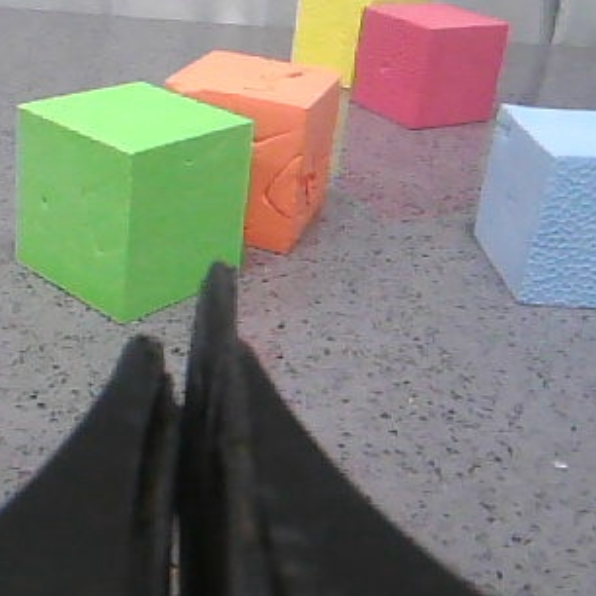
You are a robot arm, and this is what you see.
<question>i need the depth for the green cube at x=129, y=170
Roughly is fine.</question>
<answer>30 centimetres, roughly.</answer>
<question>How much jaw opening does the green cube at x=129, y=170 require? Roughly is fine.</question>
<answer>About 8 centimetres across.</answer>
